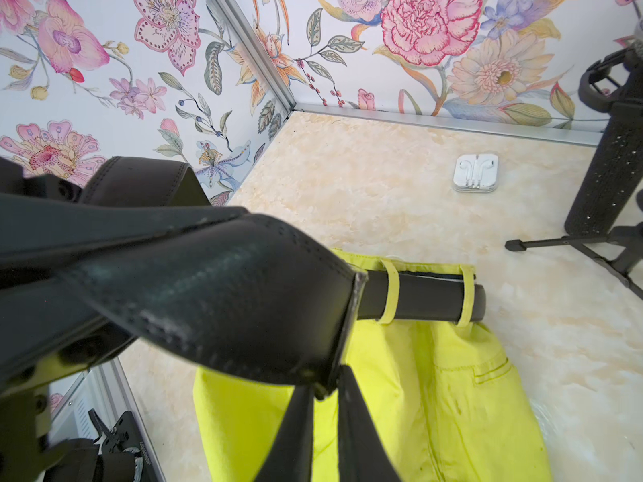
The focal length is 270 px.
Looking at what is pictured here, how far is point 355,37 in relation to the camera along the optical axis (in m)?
0.474

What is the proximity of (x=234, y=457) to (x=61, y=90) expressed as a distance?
619 millimetres

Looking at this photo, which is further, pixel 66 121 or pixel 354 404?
pixel 66 121

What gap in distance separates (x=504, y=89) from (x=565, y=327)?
0.322 meters

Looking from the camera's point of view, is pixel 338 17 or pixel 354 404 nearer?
pixel 354 404

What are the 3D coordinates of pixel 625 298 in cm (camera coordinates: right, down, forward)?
(32.0, 5.6, 28.1)

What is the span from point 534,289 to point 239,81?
2.420ft

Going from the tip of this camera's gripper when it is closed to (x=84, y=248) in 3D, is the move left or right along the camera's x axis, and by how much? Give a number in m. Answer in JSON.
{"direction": "left", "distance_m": 0.057}

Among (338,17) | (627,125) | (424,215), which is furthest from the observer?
(338,17)

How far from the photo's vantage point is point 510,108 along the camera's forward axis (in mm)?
419

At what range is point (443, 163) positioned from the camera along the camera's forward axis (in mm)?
447

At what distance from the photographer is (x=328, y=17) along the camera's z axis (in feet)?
1.557

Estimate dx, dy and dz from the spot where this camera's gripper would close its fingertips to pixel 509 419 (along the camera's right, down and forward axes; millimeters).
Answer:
(168, 104, 150)

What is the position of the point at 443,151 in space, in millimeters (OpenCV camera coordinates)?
(210, -145, 457)

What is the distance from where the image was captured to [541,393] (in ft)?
0.929

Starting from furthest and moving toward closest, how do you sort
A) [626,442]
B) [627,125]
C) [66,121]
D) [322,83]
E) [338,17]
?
[322,83], [66,121], [338,17], [626,442], [627,125]

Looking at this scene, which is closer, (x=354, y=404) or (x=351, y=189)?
(x=354, y=404)

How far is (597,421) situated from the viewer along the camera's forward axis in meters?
0.257

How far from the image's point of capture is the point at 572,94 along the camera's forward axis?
1.159 ft

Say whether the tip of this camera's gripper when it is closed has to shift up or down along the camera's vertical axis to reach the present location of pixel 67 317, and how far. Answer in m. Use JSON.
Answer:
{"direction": "up", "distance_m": 0.032}

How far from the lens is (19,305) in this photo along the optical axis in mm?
58

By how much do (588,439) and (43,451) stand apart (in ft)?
1.295

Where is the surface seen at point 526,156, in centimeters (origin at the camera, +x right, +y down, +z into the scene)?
(30.1, -11.6, 38.8)

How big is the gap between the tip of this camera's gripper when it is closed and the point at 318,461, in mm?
316

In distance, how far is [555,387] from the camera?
0.918 ft

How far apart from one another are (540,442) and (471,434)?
6.1 cm

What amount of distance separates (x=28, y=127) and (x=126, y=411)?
50.4 centimetres
